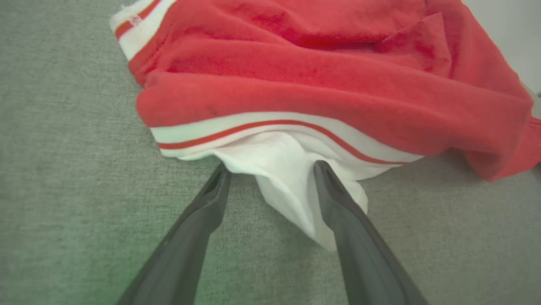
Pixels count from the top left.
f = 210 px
Prompt: Checking: how far is the spot at (121, 121) from my camera right now?
Response: 3.8 in

Prompt: What's the distance from my viewpoint to the spot at (83, 158)?
Response: 3.4 in

Prompt: quick check: the garment at (292, 178) or the spot at (370, 240) closer to cam?
Response: the spot at (370, 240)

Prompt: Estimate the camera's range to the spot at (417, 101).
Response: 3.6 in

